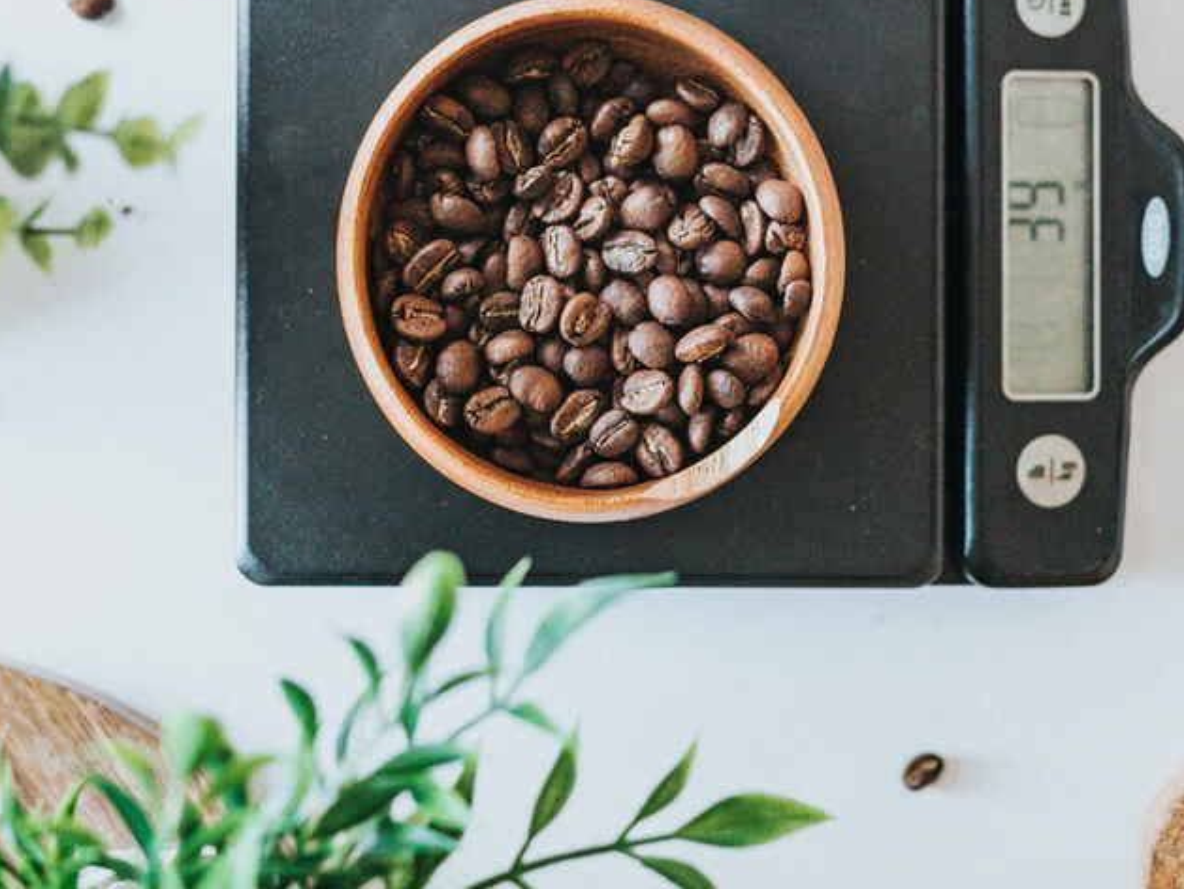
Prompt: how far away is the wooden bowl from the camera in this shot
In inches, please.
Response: About 16.4 inches.

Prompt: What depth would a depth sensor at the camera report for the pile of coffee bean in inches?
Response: About 16.3 inches.

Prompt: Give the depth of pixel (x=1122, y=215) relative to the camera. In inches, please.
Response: About 17.9 inches.

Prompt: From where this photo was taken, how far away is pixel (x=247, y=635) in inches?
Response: About 18.5 inches.

